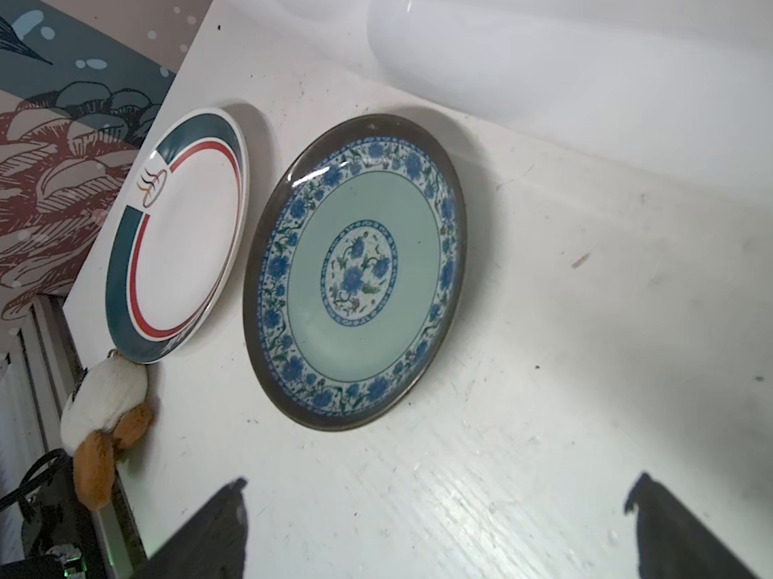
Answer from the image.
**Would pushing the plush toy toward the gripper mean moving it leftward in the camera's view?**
no

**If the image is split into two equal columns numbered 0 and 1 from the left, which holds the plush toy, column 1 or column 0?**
column 0

